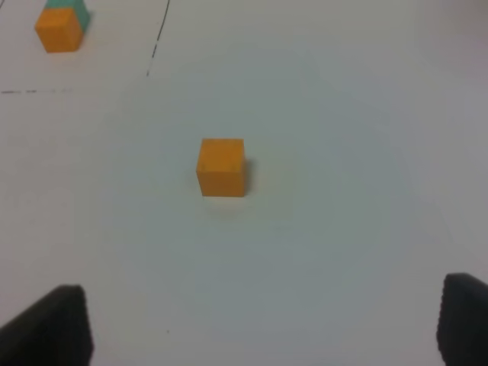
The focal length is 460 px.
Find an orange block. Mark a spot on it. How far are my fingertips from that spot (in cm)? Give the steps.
Where the fingertips would meet: at (260, 303), depth: about 12.0 cm
Orange block: at (222, 167), depth: about 41.0 cm
Forward = object depth - fingertip depth = 41.0 - 12.0 = 29.0 cm
Right of the fingertips: about -2.3 cm
Down from the fingertips: about -4.7 cm
Total distance = sqrt(forward^2 + right^2 + down^2) = sqrt(29.0^2 + (-2.3)^2 + (-4.7)^2) = 29.5 cm
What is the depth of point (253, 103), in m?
0.520
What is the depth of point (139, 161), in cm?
47.7
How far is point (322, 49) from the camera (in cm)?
57.2
